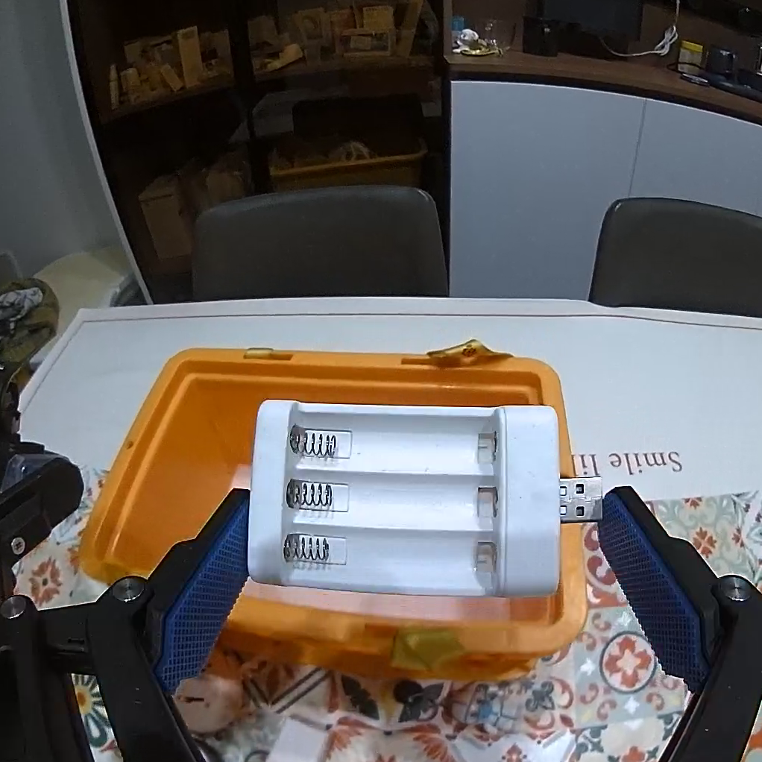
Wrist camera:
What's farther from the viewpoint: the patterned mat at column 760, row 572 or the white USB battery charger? patterned mat
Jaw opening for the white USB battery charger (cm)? 4.7
